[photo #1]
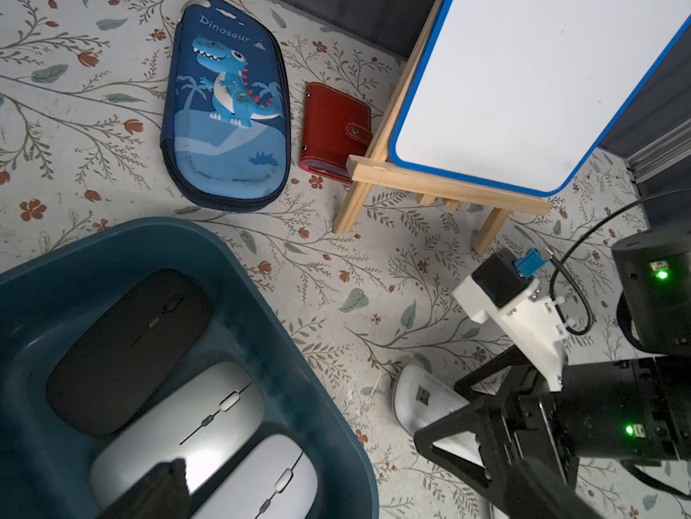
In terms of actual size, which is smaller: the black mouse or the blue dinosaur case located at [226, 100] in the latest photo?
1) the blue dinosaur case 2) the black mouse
2) the black mouse
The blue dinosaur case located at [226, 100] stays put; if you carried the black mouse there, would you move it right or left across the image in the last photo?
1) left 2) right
2) right
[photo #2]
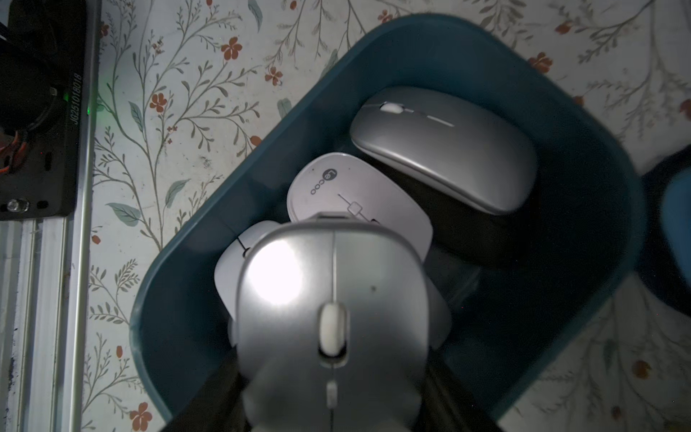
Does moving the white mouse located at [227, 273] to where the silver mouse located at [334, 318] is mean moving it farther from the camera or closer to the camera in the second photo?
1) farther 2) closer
2) closer
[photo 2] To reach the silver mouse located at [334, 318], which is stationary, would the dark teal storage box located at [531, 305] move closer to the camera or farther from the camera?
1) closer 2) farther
1) closer
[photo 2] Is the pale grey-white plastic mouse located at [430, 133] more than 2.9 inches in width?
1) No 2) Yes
1) No
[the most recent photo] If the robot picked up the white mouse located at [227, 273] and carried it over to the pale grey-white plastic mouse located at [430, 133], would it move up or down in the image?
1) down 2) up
2) up
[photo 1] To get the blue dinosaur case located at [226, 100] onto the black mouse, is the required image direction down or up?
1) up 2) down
2) down
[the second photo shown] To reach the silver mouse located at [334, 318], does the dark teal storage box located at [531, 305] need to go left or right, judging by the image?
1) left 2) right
1) left
